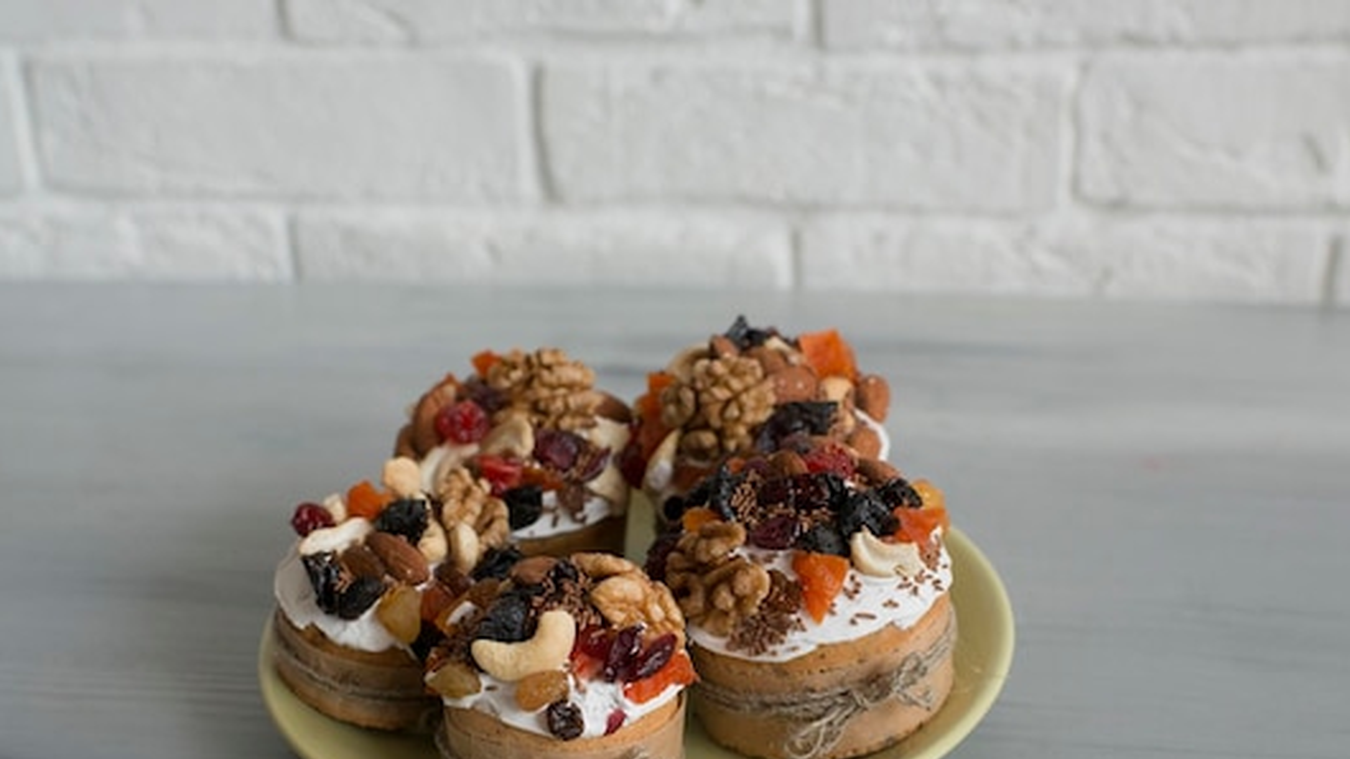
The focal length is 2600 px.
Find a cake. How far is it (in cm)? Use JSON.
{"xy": [813, 602], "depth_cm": 73.3}
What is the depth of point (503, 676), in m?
0.702
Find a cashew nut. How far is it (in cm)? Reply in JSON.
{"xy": [528, 650], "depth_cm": 70.0}
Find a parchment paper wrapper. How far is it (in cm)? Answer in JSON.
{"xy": [829, 694], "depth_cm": 74.2}
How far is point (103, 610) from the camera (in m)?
0.888
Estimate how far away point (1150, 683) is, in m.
0.812
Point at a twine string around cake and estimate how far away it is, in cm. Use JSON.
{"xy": [839, 704], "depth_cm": 74.2}
